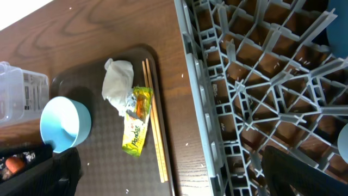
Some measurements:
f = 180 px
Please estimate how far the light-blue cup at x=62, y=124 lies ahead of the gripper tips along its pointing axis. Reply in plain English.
To be level with the light-blue cup at x=62, y=124, the gripper must still advance 287 millimetres.
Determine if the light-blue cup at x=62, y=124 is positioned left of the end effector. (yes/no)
yes
